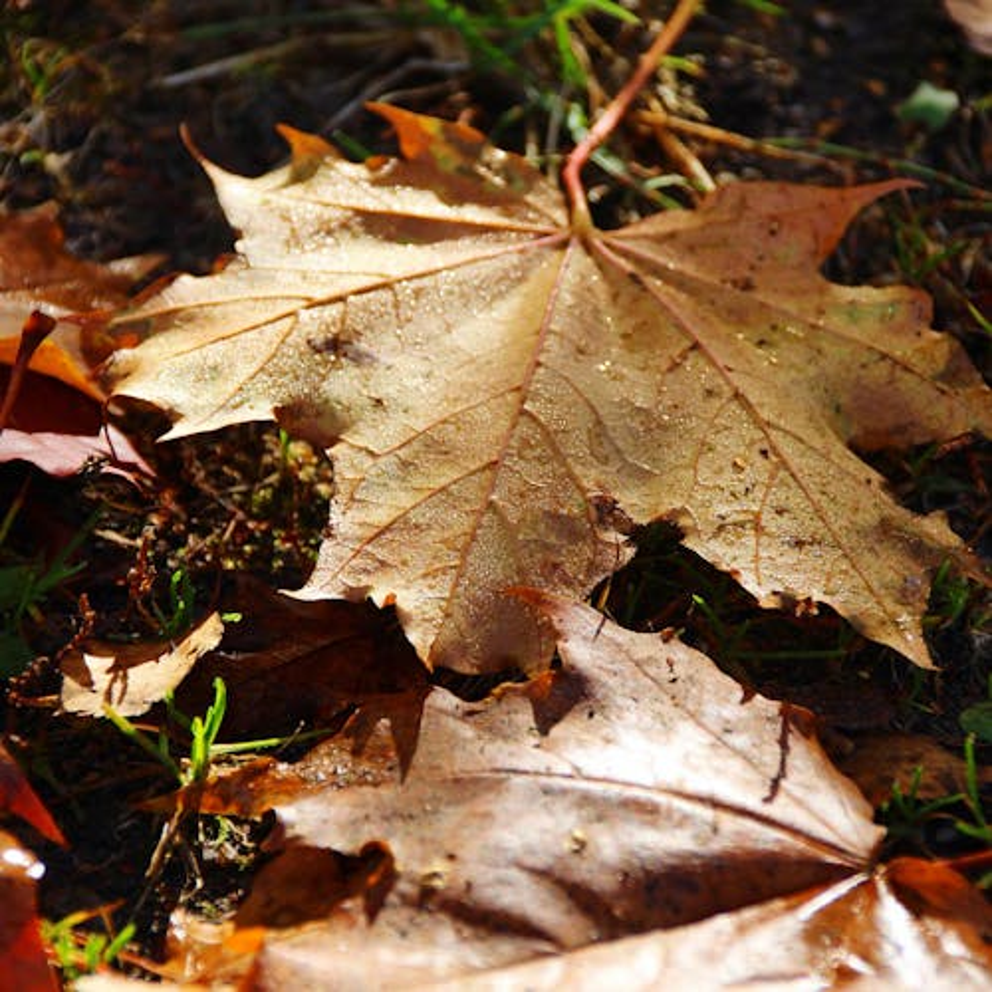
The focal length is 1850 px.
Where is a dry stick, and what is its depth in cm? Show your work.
Pixel: (727, 137)
Edges: (637, 114), (836, 165)
Size in pixels = sqrt((836 - 637)**2 + (165 - 114)**2) = 205 px
Actual size ~ 4.5 cm
Depth = focal length * actual size / size in pixels = 1850 * 4.5 / 205 = 40.6 cm
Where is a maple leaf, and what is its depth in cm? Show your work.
Pixel: (580, 836)
Edges: (205, 806), (973, 889)
Size in pixels = sqrt((973 - 205)**2 + (889 - 806)**2) = 772 px
Actual size ~ 11.8 cm
Depth = focal length * actual size / size in pixels = 1850 * 11.8 / 772 = 28.3 cm
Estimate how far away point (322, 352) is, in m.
0.325
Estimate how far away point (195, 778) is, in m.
0.305
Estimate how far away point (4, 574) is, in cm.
32.7
